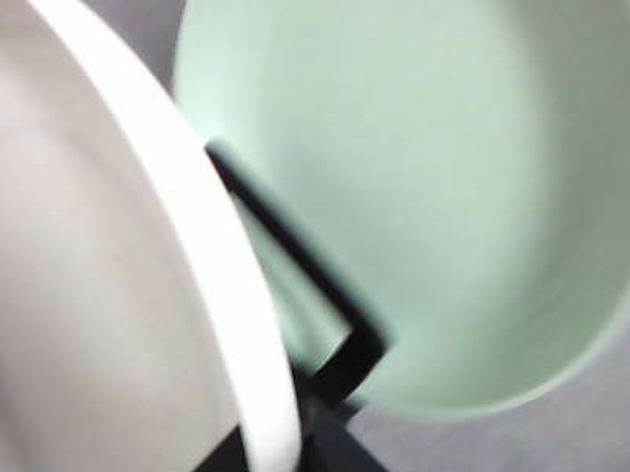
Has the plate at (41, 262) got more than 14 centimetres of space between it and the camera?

Yes

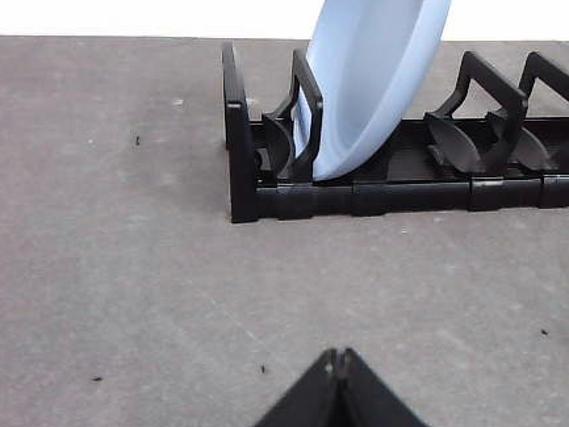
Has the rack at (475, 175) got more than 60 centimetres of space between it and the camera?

No

